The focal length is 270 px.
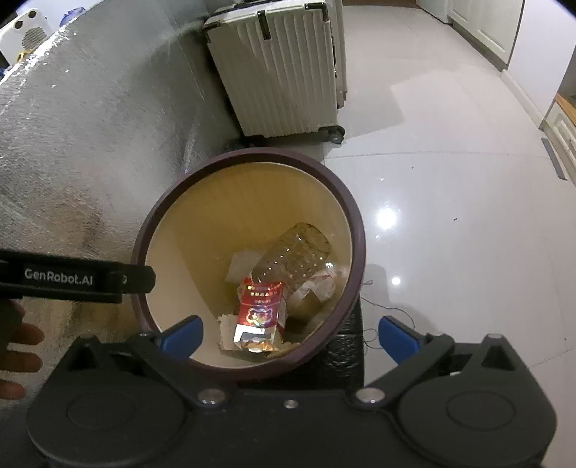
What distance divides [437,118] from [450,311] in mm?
783

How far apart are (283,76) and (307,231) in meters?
0.590

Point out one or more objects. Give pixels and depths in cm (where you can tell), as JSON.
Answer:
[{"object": "pale tiled floor", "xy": [450, 217], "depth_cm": 74.5}, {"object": "thin cord", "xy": [394, 308]}]

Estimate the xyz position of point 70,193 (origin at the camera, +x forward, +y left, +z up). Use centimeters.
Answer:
(23.1, 24.4, 5.1)

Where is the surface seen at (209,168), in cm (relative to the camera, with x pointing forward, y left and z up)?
(30.7, 9.2, 7.8)

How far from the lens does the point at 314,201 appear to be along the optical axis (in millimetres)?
311

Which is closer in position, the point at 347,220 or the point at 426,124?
the point at 347,220

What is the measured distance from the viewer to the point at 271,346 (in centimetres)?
29.3

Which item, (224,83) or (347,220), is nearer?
(347,220)

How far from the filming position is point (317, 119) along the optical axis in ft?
2.853

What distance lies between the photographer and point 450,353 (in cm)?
7.2

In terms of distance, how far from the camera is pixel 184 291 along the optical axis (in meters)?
0.335

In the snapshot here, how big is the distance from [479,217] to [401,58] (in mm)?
1032

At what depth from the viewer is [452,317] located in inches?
24.32

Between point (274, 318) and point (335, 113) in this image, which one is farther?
point (335, 113)

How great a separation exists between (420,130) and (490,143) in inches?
12.64

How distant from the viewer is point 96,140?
0.270 meters

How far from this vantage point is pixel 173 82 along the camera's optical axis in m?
0.464
